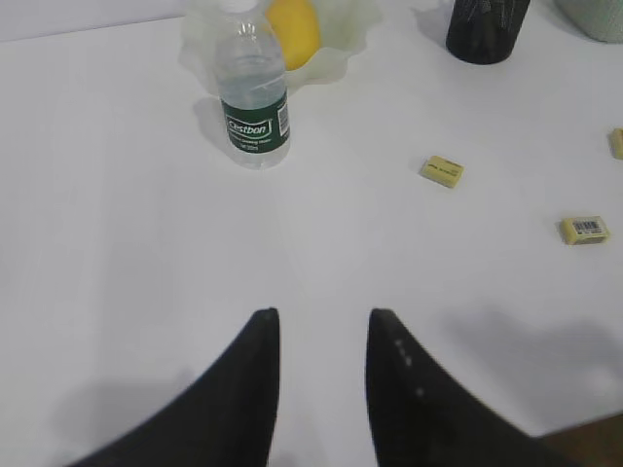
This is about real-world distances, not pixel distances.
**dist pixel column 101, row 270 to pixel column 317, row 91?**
about 29.1 centimetres

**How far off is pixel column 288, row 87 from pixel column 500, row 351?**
about 34.1 centimetres

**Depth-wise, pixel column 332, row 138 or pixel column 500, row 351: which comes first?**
pixel column 500, row 351

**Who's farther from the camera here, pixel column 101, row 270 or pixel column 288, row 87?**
pixel column 288, row 87

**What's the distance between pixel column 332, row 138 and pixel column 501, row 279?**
about 21.2 centimetres

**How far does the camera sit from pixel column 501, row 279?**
about 39.0 centimetres

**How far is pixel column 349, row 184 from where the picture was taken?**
about 45.3 centimetres

